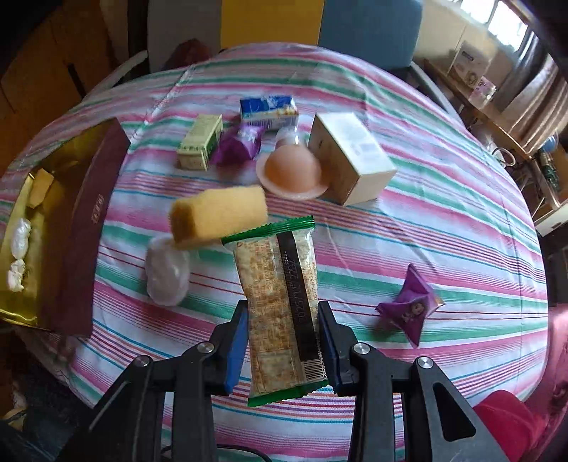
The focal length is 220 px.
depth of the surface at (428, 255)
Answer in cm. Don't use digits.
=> Twenty-one centimetres
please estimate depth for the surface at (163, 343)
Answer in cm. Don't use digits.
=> Fifteen centimetres
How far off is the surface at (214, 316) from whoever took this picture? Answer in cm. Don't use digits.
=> Seventeen centimetres
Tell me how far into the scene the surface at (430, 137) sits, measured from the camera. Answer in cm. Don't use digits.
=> Twenty-nine centimetres
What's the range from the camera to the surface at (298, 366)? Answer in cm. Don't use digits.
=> Ten centimetres
